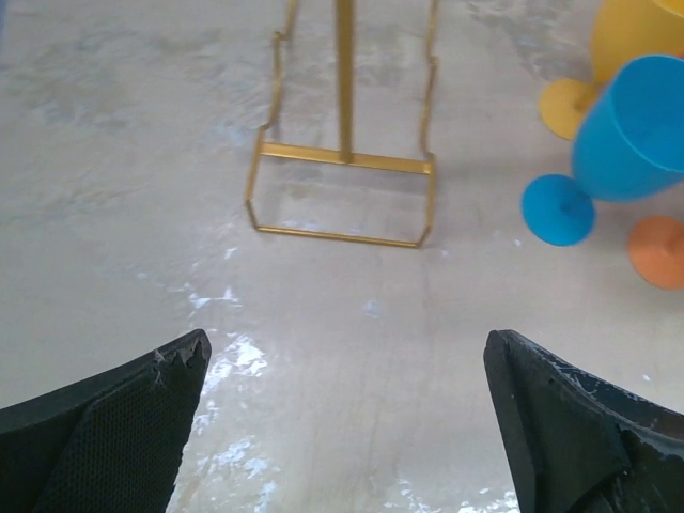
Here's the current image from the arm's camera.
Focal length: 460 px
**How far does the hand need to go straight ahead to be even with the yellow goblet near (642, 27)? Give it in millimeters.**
roughly 266 millimetres

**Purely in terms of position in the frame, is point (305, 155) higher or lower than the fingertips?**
higher

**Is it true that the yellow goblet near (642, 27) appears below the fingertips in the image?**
no

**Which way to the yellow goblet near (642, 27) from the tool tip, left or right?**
right

